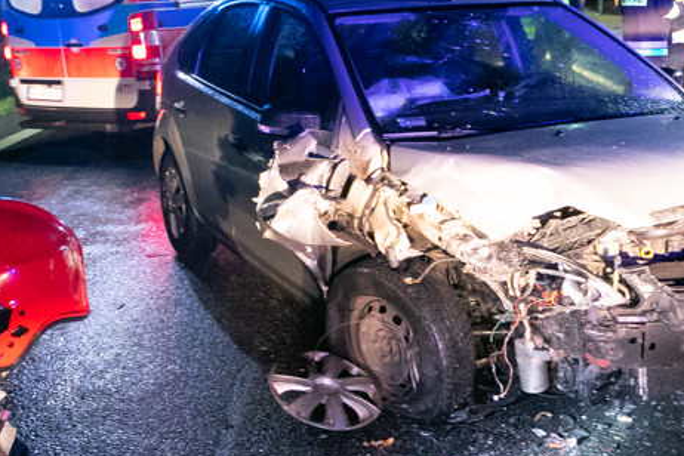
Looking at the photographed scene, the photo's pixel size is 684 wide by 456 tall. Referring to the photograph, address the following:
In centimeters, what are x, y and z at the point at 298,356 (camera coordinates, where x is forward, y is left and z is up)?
(464, 21, -62)

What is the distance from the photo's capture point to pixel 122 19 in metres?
9.67

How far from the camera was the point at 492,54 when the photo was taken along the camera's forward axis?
4592 millimetres

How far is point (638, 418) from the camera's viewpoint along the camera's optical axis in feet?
12.6

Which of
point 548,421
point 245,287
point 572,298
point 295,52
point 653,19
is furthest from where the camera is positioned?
point 653,19

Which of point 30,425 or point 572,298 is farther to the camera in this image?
point 30,425

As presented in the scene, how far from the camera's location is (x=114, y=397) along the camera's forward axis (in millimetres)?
4307

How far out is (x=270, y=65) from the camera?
15.8 ft

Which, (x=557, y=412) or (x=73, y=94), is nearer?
(x=557, y=412)

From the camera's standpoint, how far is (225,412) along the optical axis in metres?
4.11

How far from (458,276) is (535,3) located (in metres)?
1.88

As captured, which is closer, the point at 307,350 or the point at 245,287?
the point at 307,350

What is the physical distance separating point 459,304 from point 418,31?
1492 mm

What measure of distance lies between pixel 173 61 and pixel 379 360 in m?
2.92

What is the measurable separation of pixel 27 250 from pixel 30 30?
29.0 feet

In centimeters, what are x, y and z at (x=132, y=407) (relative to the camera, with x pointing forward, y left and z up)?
(419, 92, -79)

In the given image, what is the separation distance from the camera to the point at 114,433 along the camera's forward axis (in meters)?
3.96

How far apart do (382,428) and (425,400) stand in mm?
293

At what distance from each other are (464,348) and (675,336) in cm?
77

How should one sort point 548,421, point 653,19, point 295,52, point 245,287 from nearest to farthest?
point 548,421, point 295,52, point 245,287, point 653,19

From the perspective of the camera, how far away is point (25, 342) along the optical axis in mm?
2150

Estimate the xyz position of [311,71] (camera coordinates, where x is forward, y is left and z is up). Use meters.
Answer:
(4.43, 0.14, 0.71)

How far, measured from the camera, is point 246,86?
16.3 feet
